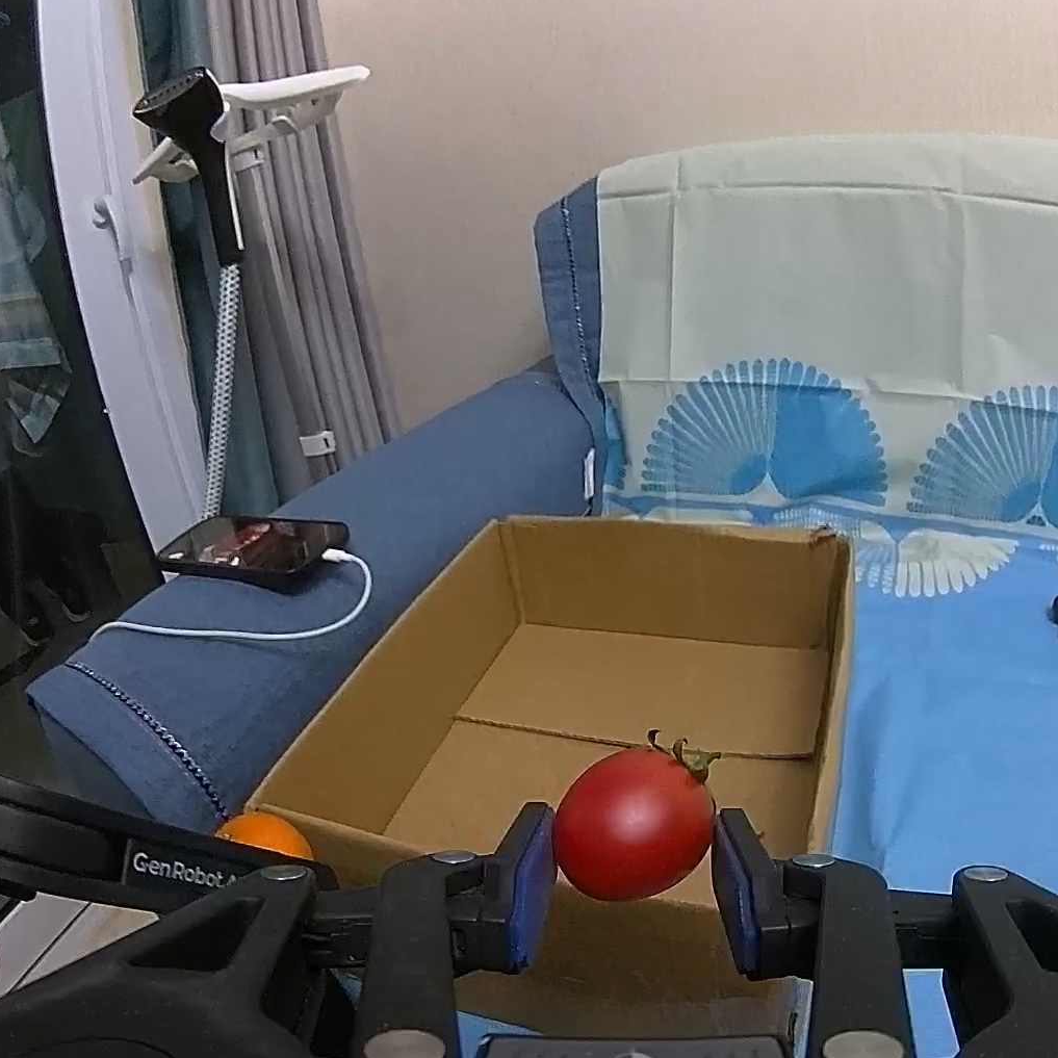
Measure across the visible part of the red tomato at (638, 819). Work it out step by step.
Actual size ≈ 2.6 cm
Endpoints: (605, 758), (674, 885)
Size in pixels = √((674 − 605)² + (885 − 758)²) = 145 px
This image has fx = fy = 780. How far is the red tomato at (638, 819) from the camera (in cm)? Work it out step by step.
Distance = focal length × actual size ÷ size in pixels = 780 × 2.6 ÷ 145 = 14.0 cm
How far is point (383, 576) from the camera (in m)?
0.554
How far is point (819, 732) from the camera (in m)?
0.517
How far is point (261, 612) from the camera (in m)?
0.487
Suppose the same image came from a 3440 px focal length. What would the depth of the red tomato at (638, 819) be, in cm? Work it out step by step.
Distance = focal length × actual size ÷ size in pixels = 3440 × 2.6 ÷ 145 = 61.7 cm
